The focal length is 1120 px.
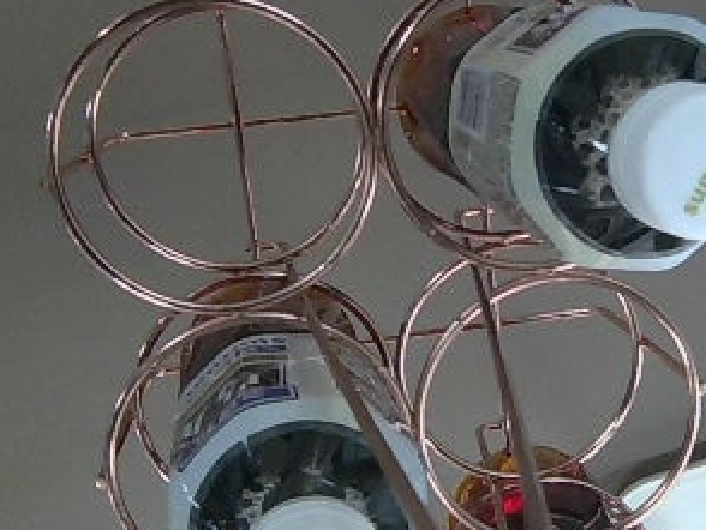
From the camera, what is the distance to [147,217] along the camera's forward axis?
0.620m

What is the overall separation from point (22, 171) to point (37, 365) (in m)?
0.106

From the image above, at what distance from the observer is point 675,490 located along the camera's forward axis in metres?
0.643

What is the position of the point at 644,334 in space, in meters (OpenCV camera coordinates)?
(0.166, 0.040, 0.624)

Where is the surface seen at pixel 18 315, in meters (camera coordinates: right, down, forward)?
(-0.179, 0.027, 0.630)

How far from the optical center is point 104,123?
0.609 m

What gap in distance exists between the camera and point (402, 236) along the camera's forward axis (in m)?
0.617

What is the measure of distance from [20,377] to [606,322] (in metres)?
0.325

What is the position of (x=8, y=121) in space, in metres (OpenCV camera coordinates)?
(-0.178, -0.075, 0.609)

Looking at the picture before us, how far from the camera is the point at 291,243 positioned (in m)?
0.621

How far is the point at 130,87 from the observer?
1.984 feet

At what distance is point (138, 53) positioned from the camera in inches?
23.66

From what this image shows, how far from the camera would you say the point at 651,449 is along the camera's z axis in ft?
2.099

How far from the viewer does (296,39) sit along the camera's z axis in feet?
1.958

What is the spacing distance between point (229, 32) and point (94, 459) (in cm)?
24.9
